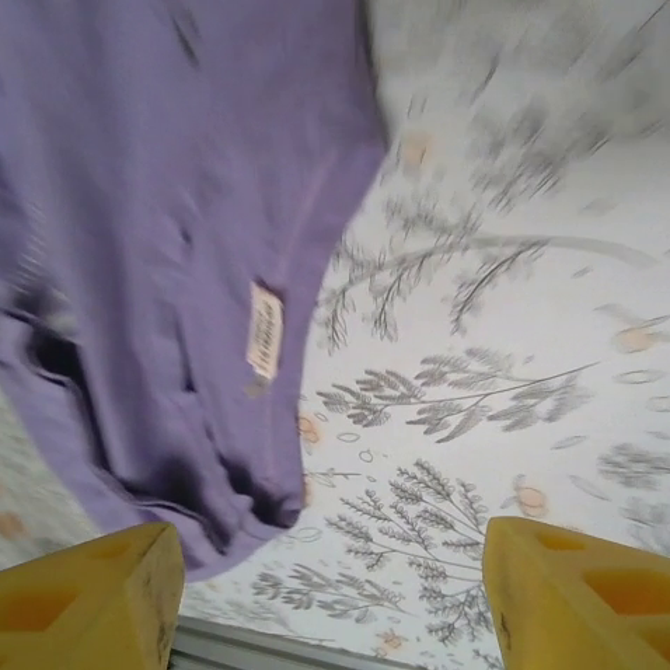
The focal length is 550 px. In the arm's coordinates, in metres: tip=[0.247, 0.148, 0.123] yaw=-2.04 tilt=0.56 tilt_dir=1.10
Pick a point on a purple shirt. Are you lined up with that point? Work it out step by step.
Purple shirt: pixel (146, 160)
Spot straight below the gripper: (511, 318)
Offset right in the picture ≈ -0.159 m
Offset up in the picture ≈ 0.042 m
Picture right, in the arm's axes = (cos(yaw), sin(yaw)) = (cos(-2.04), sin(-2.04)) = (-0.452, -0.892)
Picture up, in the arm's axes = (-sin(yaw), cos(yaw)) = (0.892, -0.452)
Move = offset right × picture right + offset up × picture up = -0.159 × (-0.452, -0.892) + 0.042 × (0.892, -0.452) = (0.109, 0.123) m
Target = tip + move = (0.247, 0.148) + (0.109, 0.123) = (0.356, 0.271) m
Length of the move = √(0.109² + 0.123²) = 0.164 m
Lined up (within 0.02 m)? 0.164 ≥ 0.02, so no
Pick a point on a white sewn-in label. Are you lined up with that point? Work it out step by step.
White sewn-in label: pixel (268, 314)
Spot straight below the gripper: (511, 318)
Offset right in the picture ≈ -0.100 m
Offset up in the picture ≈ -0.019 m
Picture right, in the arm's axes = (cos(yaw), sin(yaw)) = (cos(-2.04), sin(-2.04)) = (-0.452, -0.892)
Picture up, in the arm's axes = (-sin(yaw), cos(yaw)) = (0.892, -0.452)
Move = offset right × picture right + offset up × picture up = -0.100 × (-0.452, -0.892) + (-0.019) × (0.892, -0.452) = (0.028, 0.098) m
Target = tip + move = (0.247, 0.148) + (0.028, 0.098) = (0.275, 0.246) m
Length of the move = √(0.028² + 0.098²) = 0.102 m
Lined up (within 0.02 m)? 0.102 ≥ 0.02, so no
